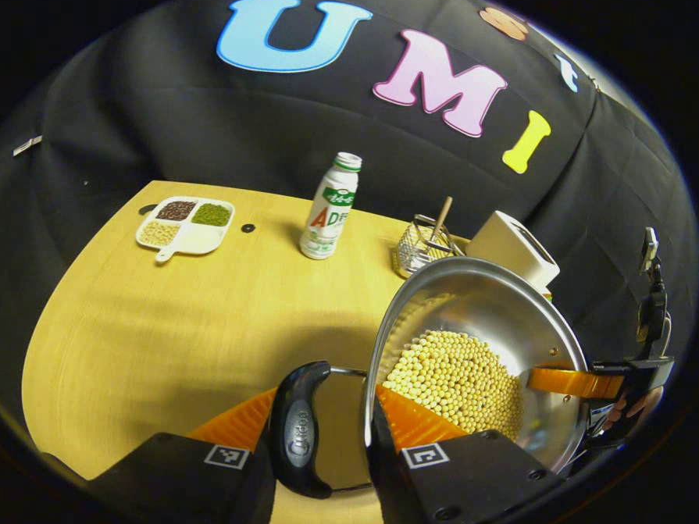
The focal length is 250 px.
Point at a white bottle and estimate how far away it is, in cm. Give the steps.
Position in the image: (329, 207)
Edges: (312, 199), (348, 212)
Apparent size = √((348 − 312)² + (212 − 199)²) = 38 px
Actual size ≈ 5.9 cm
Distance = focal length × actual size ÷ apparent size = 250 × 5.9 ÷ 38 = 38.8 cm
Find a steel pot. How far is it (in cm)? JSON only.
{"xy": [487, 301], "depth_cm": 22.3}
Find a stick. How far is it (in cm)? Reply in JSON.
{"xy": [444, 214], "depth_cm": 45.1}
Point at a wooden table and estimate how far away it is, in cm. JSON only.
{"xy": [175, 332], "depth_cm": 26.3}
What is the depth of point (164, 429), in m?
0.171
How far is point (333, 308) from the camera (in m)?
0.365
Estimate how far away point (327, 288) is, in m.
0.392
